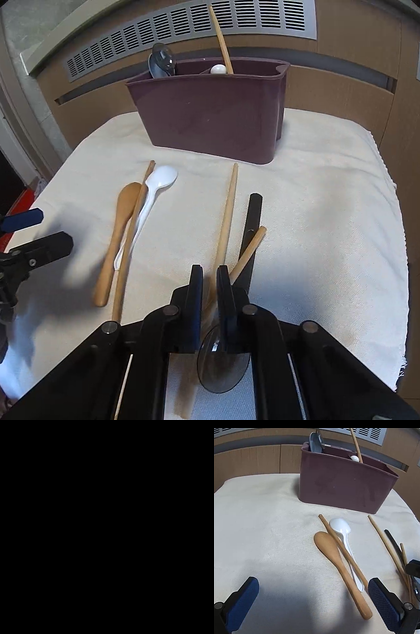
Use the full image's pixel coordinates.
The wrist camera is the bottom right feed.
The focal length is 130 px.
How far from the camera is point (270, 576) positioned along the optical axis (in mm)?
147

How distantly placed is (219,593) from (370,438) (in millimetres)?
479

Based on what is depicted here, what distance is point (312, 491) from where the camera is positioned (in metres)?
0.232

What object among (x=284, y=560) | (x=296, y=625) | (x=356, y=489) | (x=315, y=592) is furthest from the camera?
(x=356, y=489)

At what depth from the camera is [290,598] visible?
0.440ft

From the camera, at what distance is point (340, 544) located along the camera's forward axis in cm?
19.4

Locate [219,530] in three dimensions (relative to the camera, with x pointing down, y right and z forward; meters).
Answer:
(-0.004, -0.169, 0.179)

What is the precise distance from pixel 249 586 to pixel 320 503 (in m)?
0.204

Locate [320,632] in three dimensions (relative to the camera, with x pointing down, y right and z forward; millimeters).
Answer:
(112, 5, 111)

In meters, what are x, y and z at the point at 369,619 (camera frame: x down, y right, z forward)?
(0.110, 0.068, 0.126)

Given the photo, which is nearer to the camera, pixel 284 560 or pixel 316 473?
pixel 284 560

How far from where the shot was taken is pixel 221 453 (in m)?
0.247

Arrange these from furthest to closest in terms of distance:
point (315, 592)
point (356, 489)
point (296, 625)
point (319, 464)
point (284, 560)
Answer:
point (356, 489), point (319, 464), point (284, 560), point (315, 592), point (296, 625)

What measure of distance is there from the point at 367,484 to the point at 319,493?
0.093m

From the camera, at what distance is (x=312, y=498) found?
0.246 meters

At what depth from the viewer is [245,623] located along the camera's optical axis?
0.101 meters

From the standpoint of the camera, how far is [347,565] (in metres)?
0.175

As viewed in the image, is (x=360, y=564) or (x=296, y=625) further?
(x=360, y=564)

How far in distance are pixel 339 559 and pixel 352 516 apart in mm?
107

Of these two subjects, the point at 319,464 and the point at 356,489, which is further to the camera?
the point at 356,489

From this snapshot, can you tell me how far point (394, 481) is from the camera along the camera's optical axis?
20.3 centimetres

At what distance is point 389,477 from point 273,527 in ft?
0.735

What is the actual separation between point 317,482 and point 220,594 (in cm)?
22.9
